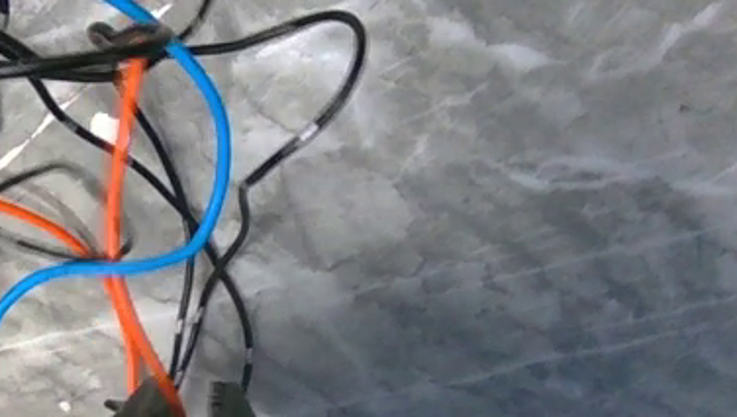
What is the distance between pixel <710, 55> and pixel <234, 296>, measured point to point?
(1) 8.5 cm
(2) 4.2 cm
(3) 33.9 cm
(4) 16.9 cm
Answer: 1
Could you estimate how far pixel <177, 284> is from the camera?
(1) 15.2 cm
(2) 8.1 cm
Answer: 1
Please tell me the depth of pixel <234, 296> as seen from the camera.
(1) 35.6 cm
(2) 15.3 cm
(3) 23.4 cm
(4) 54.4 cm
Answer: 2
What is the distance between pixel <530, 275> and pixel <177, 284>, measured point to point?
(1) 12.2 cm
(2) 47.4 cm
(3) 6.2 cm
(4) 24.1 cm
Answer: 3
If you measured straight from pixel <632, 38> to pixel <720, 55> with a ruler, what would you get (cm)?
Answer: 1.3 cm
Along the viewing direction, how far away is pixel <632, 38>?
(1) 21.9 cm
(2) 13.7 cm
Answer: 2
